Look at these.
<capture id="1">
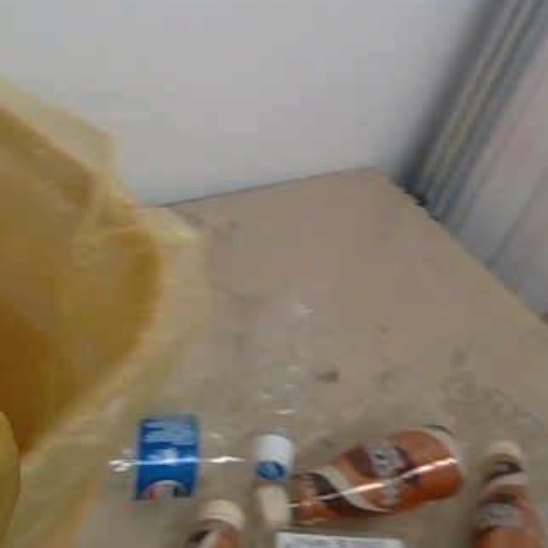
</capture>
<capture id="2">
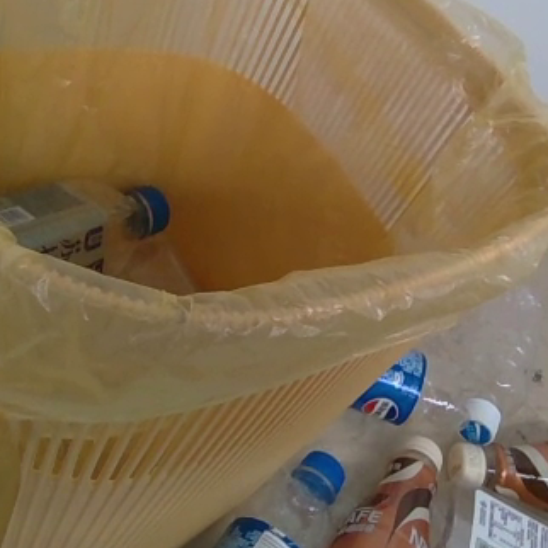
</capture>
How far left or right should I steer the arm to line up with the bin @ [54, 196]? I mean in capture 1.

left by 12.3 cm

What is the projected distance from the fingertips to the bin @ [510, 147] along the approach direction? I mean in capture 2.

19.2 cm

